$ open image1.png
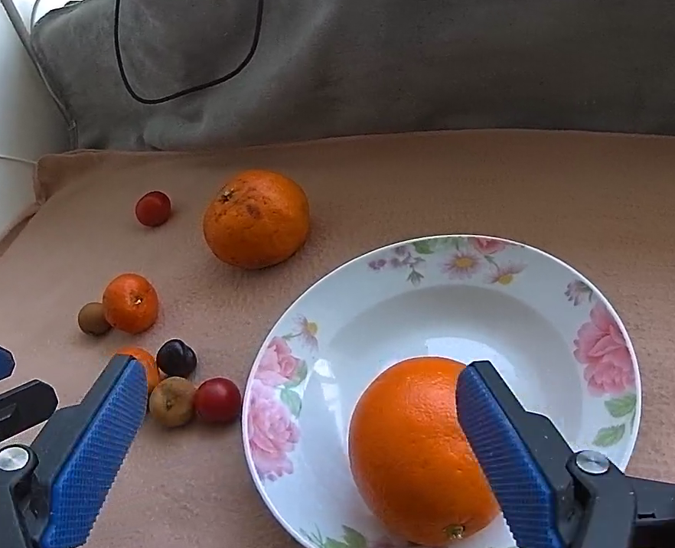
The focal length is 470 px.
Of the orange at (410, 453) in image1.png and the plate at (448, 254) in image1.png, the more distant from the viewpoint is the plate.
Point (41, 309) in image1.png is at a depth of 36 cm.
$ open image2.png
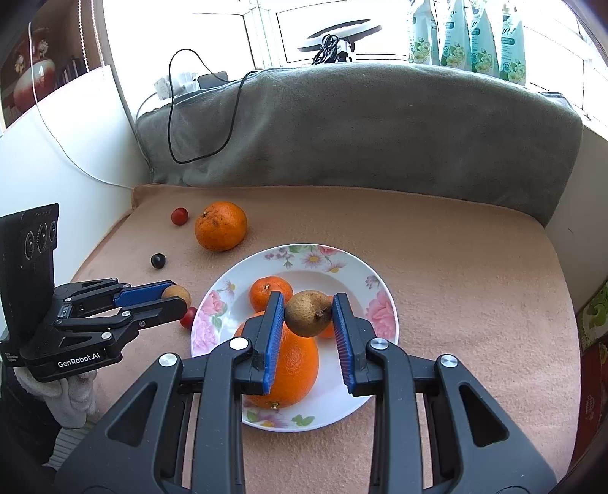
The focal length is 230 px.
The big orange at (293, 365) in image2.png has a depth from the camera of 13 cm.
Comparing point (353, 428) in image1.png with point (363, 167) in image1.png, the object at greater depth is point (363, 167) in image1.png.
